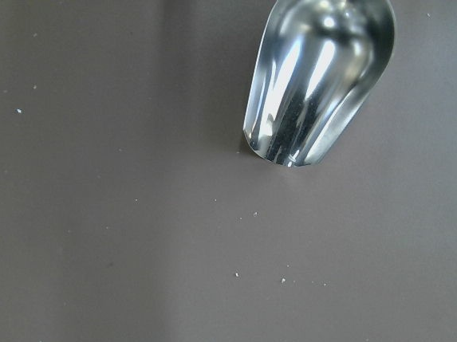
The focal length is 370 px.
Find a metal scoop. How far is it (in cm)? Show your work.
Pixel: (317, 80)
Edges: (255, 65), (371, 90)
Span in pixels = √((371 − 255)² + (90 − 65)²) = 119 px
Actual span ≈ 9.5 cm
Depth = focal length × actual span / span in pixels = 370 × 9.5 / 119 = 29.5 cm
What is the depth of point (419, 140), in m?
0.32
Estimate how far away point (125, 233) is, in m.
0.31
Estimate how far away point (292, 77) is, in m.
0.29
